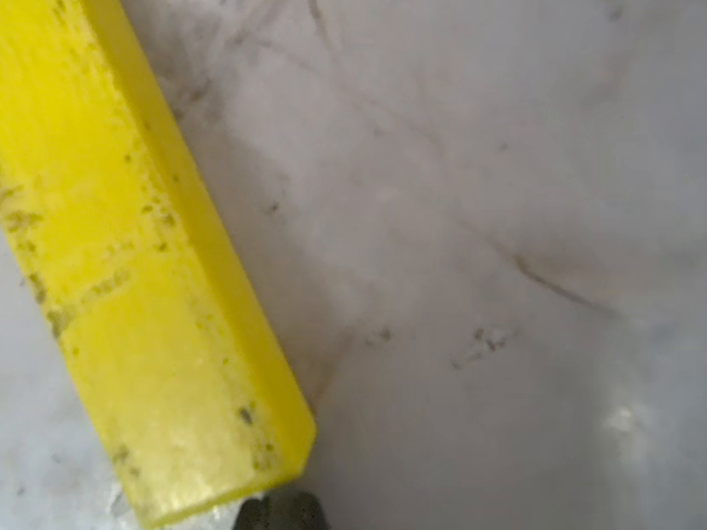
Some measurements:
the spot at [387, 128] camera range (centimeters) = 9
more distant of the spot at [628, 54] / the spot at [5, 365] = spot at [5, 365]
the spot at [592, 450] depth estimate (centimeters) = 9
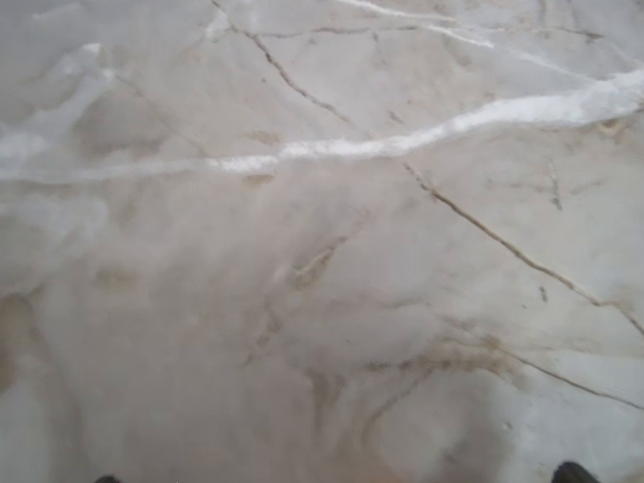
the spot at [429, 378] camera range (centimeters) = 11
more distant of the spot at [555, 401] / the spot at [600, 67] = spot at [600, 67]
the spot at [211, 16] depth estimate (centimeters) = 12
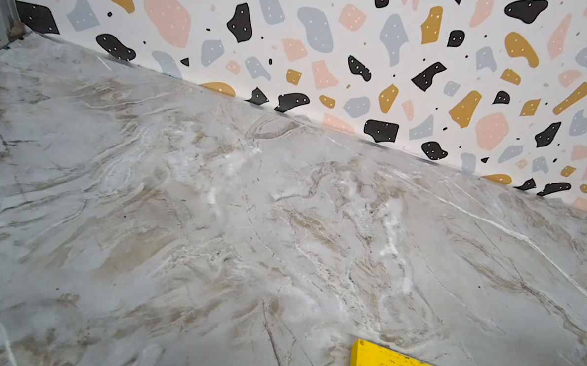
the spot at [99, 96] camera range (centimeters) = 40
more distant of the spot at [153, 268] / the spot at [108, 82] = spot at [108, 82]
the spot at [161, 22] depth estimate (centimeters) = 47
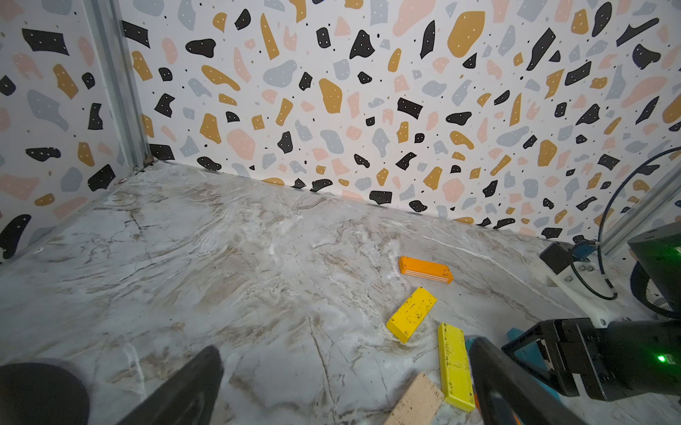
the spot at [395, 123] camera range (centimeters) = 49
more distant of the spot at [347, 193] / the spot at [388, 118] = spot at [347, 193]
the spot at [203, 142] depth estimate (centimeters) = 50
